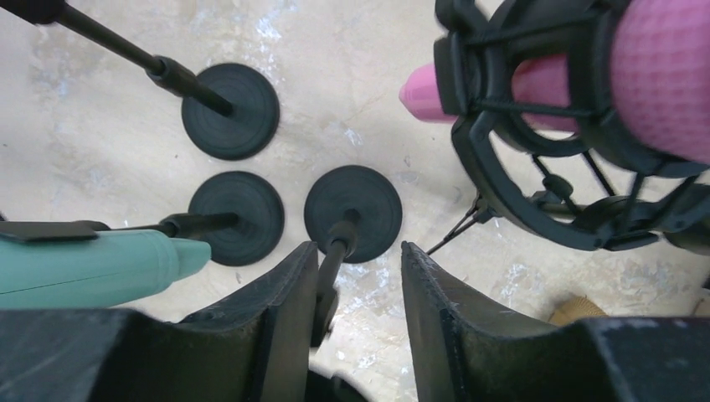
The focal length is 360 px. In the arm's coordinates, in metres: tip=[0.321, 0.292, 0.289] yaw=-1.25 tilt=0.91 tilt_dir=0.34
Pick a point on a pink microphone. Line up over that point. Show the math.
Pink microphone: at (661, 68)
Spot straight below the gripper: (364, 251)
Error right in the image ≈ 0.055 m
Error up in the image ≈ 0.041 m
Image right, in the arm's axes = (cos(yaw), sin(yaw)) = (cos(-1.25), sin(-1.25)) = (0.315, -0.949)
Image up, in the arm's axes = (-sin(yaw), cos(yaw)) = (0.949, 0.315)
Move = error right · image right + error up · image up = 0.055 · (0.315, -0.949) + 0.041 · (0.949, 0.315) = (0.056, -0.039) m
Goal = tip + move = (0.321, 0.292) + (0.056, -0.039) = (0.377, 0.253) m
Distance to move = √(0.056² + (-0.039)²) = 0.068 m
Lined up to begin with (within 0.02 m)? 0.068 ≥ 0.02, so no
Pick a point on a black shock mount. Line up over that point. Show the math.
Black shock mount: at (501, 167)
Spot straight below the gripper: (364, 251)
Error right in the image ≈ 0.036 m
Error up in the image ≈ 0.029 m
Image right, in the arm's axes = (cos(yaw), sin(yaw)) = (cos(-1.25), sin(-1.25)) = (0.315, -0.949)
Image up, in the arm's axes = (-sin(yaw), cos(yaw)) = (0.949, 0.315)
Move = error right · image right + error up · image up = 0.036 · (0.315, -0.949) + 0.029 · (0.949, 0.315) = (0.039, -0.025) m
Goal = tip + move = (0.321, 0.292) + (0.039, -0.025) = (0.360, 0.267) m
Distance to move = √(0.039² + (-0.025)²) = 0.046 m
Lined up to begin with (within 0.02 m)? 0.046 ≥ 0.02, so no
